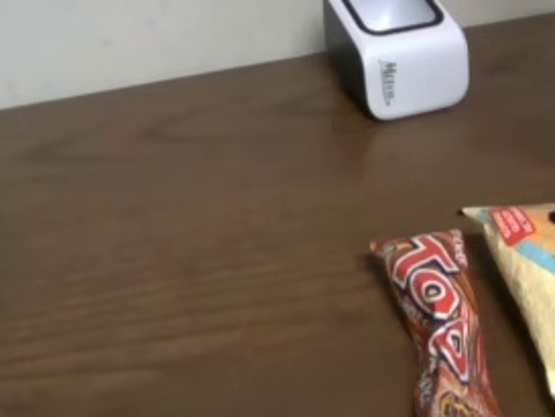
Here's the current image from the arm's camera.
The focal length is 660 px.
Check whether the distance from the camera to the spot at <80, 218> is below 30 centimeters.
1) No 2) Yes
1) No
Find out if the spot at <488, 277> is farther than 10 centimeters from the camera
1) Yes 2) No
1) Yes
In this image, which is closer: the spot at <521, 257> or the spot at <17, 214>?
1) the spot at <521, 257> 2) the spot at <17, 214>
1) the spot at <521, 257>
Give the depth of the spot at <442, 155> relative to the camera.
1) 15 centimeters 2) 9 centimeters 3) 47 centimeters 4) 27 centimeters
3) 47 centimeters
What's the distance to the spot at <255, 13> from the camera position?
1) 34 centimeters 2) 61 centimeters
2) 61 centimeters
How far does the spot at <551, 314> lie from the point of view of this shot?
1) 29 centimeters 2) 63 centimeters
1) 29 centimeters
